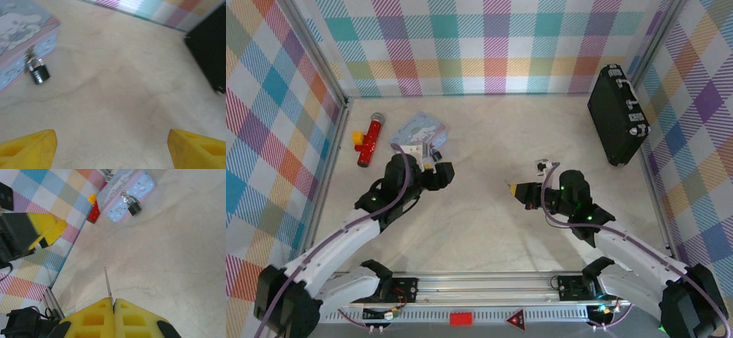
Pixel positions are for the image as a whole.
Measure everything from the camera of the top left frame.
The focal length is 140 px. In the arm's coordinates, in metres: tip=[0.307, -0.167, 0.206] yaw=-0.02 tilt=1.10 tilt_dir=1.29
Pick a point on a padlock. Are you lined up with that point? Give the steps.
Padlock: at (39, 73)
Going straight down, the gripper lands at: (63, 160)
Error right in the picture: about -0.075 m
Error up in the picture: about 0.140 m
Picture right, in the arm's axes = (cos(yaw), sin(yaw)) = (cos(-0.02), sin(-0.02)) = (1.000, -0.020)
Picture up, in the arm's axes = (-sin(yaw), cos(yaw)) = (0.020, 1.000)
Move = error right * picture right + error up * picture up = -0.075 * (1.000, -0.020) + 0.140 * (0.020, 1.000) = (-0.072, 0.142) m
New position = tip + move = (0.307, -0.167) + (-0.072, 0.142) = (0.235, -0.025) m
Length of the move = sqrt((-0.072)^2 + 0.142^2) = 0.159 m
Lined up (within 0.02 m)? 0.159 >= 0.02, so no
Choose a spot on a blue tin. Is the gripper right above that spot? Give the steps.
Blue tin: at (21, 45)
Going straight down, the gripper lands at: (63, 160)
Error right in the picture: about -0.104 m
Error up in the picture: about 0.148 m
Picture right, in the arm's axes = (cos(yaw), sin(yaw)) = (cos(-0.02), sin(-0.02)) = (1.000, -0.020)
Picture up, in the arm's axes = (-sin(yaw), cos(yaw)) = (0.020, 1.000)
Move = error right * picture right + error up * picture up = -0.104 * (1.000, -0.020) + 0.148 * (0.020, 1.000) = (-0.101, 0.150) m
New position = tip + move = (0.307, -0.167) + (-0.101, 0.150) = (0.206, -0.017) m
Length of the move = sqrt((-0.101)^2 + 0.150^2) = 0.181 m
Lined up (within 0.02 m)? 0.181 >= 0.02, so no
